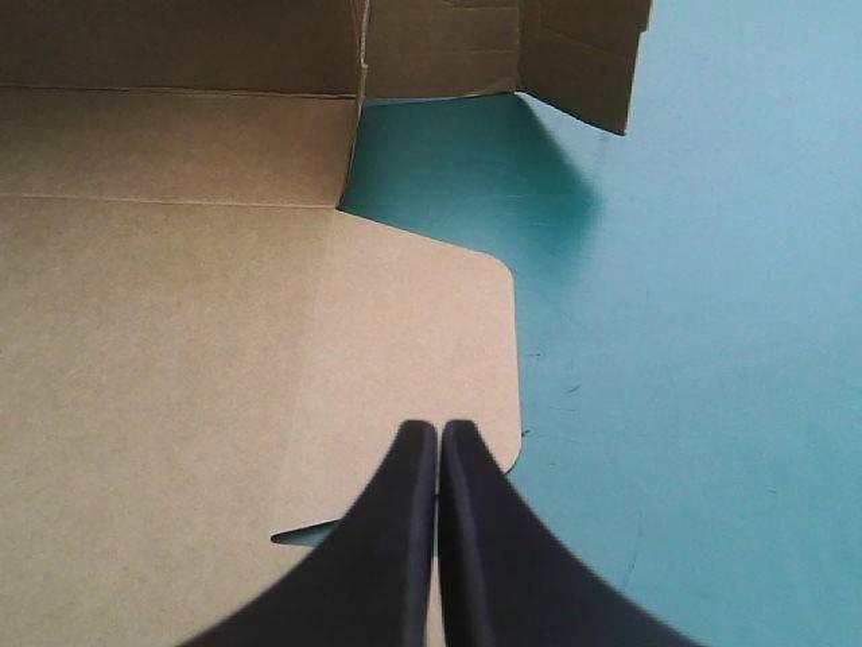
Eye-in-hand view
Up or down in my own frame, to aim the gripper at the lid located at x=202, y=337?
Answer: down
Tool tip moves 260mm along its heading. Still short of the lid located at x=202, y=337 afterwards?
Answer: no
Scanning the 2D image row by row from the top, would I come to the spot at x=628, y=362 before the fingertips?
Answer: yes
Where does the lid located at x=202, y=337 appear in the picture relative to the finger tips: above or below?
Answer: above
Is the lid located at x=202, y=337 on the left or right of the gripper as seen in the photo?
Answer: left
